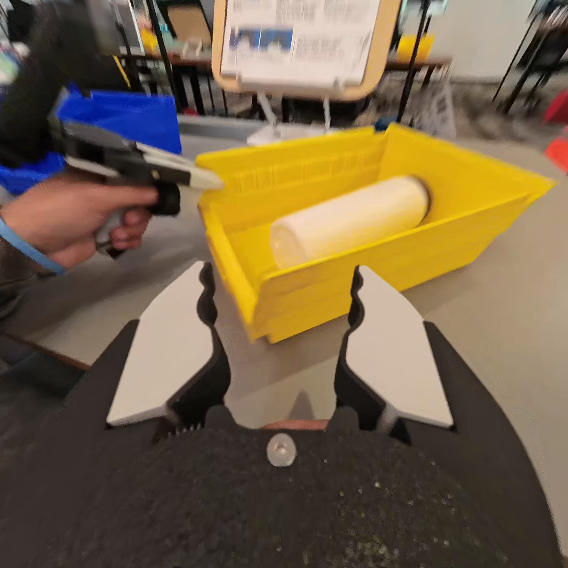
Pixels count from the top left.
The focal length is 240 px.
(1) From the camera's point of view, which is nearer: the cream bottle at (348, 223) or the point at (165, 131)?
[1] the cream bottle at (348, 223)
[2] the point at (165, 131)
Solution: [1] the cream bottle at (348, 223)
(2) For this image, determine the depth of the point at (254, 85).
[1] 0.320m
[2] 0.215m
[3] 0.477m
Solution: [3] 0.477m
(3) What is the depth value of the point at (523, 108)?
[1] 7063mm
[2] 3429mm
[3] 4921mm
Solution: [2] 3429mm
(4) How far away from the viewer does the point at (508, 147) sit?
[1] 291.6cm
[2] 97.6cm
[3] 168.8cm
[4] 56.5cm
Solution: [4] 56.5cm
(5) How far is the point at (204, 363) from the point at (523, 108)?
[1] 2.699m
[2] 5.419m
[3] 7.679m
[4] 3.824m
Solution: [2] 5.419m
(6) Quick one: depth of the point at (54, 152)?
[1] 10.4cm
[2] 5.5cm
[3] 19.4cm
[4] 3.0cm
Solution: [3] 19.4cm
